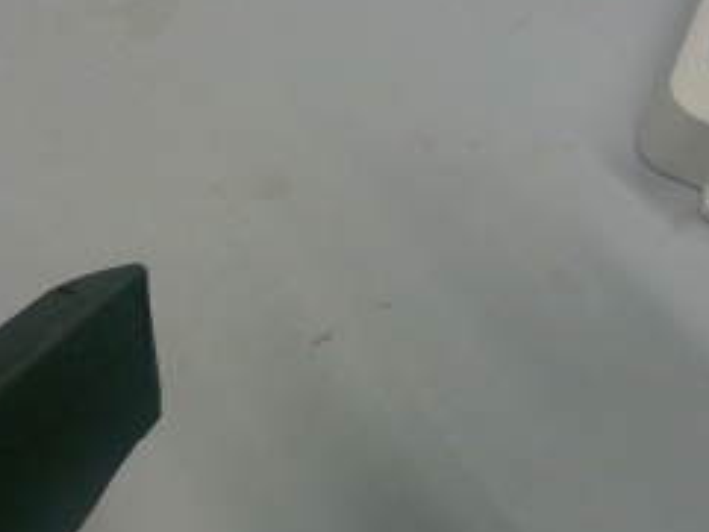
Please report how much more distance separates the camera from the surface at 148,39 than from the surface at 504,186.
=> Just about 3.0 centimeters.
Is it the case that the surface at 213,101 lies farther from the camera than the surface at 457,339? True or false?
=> true
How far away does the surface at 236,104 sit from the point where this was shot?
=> Roughly 20.7 centimeters.
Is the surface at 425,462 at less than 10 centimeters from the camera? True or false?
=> false
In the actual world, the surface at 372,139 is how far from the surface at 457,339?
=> They're about 7.0 centimeters apart.
